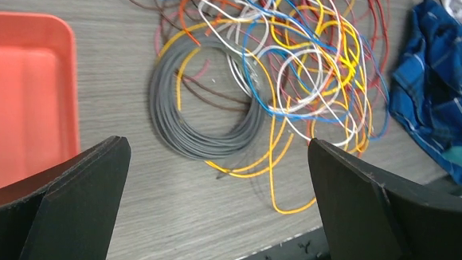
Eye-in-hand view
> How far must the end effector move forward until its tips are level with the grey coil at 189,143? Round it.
7 cm
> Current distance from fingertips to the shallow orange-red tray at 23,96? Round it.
16 cm
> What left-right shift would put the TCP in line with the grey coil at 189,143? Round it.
left by 3 cm
